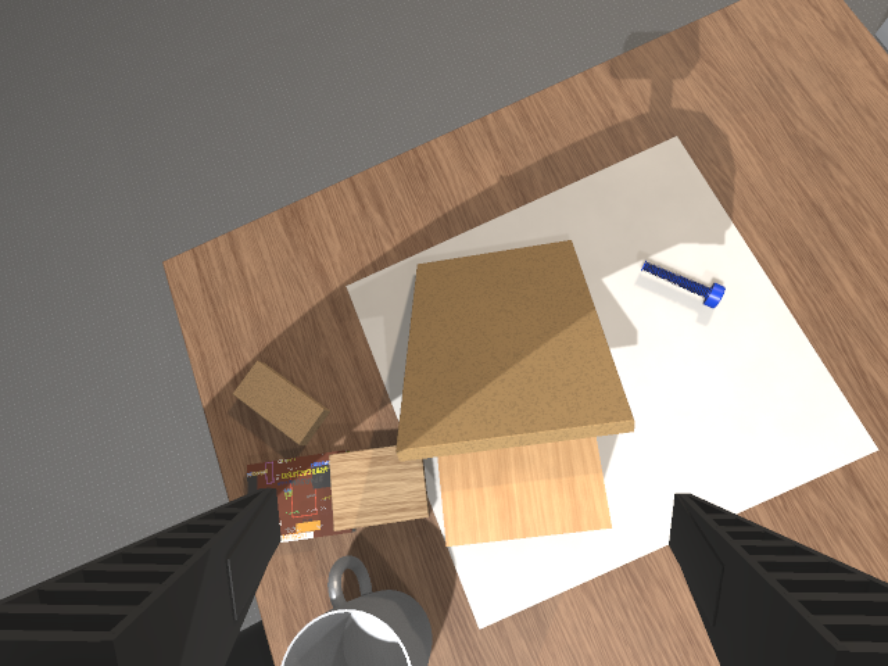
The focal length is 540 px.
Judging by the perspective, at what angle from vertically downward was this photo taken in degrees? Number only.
17
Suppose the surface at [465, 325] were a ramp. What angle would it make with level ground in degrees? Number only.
37
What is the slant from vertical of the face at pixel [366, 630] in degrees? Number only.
90
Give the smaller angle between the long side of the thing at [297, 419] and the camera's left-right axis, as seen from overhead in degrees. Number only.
35
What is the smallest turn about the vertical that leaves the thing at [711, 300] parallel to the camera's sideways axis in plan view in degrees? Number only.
29
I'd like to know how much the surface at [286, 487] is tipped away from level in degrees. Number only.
0
